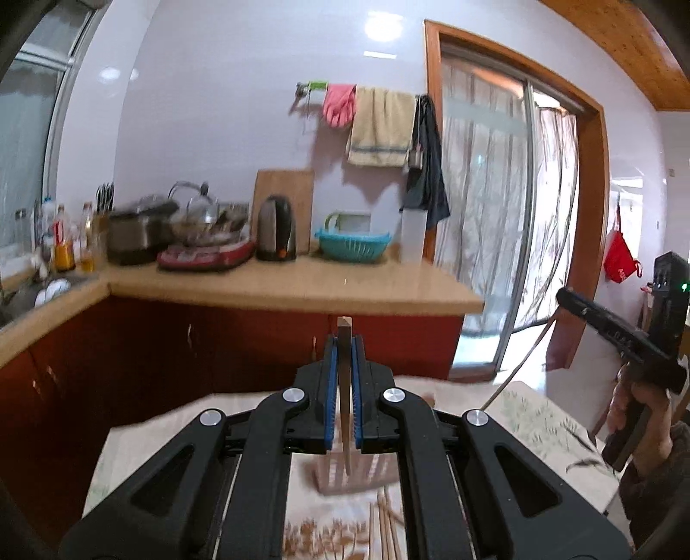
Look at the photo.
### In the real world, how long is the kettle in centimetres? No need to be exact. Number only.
22

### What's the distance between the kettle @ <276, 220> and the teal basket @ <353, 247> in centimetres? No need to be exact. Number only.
27

